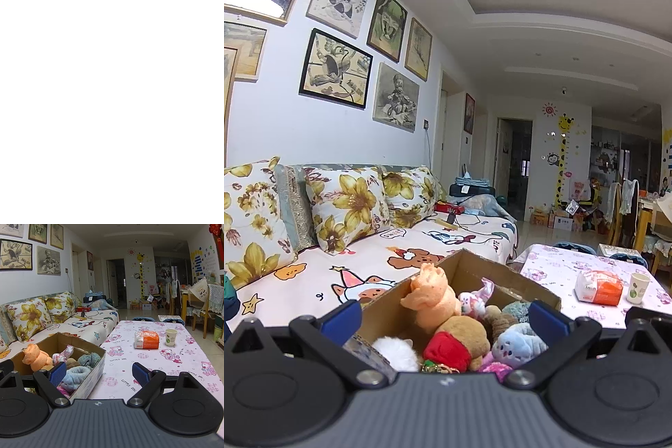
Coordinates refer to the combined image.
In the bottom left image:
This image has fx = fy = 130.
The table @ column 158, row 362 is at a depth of 402 millimetres.
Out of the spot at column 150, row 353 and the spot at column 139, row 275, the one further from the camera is the spot at column 139, row 275.
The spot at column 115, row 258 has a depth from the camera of 3184 millimetres.
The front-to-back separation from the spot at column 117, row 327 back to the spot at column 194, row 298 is 708 millimetres.
